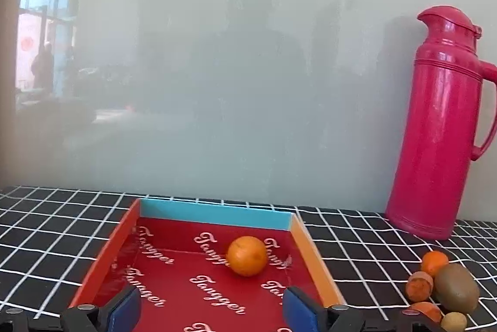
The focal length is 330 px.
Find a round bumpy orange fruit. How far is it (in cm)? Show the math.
Pixel: (247, 257)
Endpoints: (238, 238), (256, 274)
Span in pixels = √((256 − 238)² + (274 − 238)²) = 40 px
Real span ≈ 3.9 cm
Depth = focal length × real span / span in pixels = 330 × 3.9 / 40 = 32.2 cm
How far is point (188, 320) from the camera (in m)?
0.249
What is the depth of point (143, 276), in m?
0.299
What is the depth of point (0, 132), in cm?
50.4
